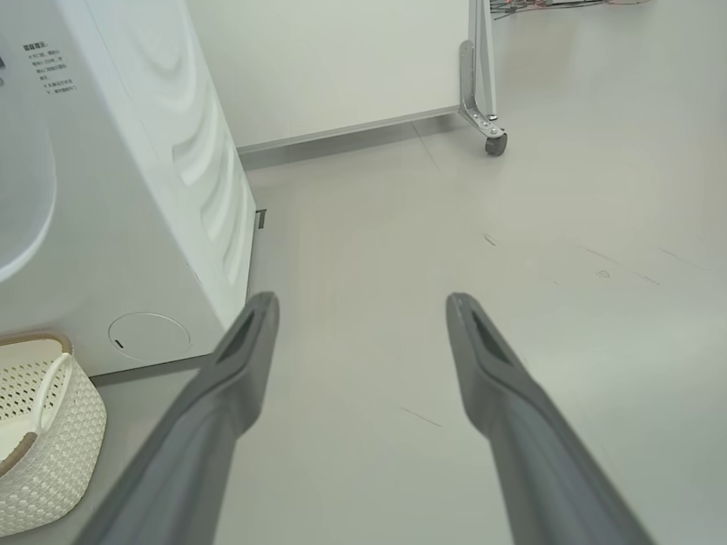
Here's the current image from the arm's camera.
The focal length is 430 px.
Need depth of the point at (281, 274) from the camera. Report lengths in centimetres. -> 82.9
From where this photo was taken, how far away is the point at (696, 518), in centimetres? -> 41.9
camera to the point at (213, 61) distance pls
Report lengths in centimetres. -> 98.3
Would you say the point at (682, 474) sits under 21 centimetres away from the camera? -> No
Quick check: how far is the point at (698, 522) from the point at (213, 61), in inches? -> 45.4
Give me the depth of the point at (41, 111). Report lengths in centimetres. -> 41.0
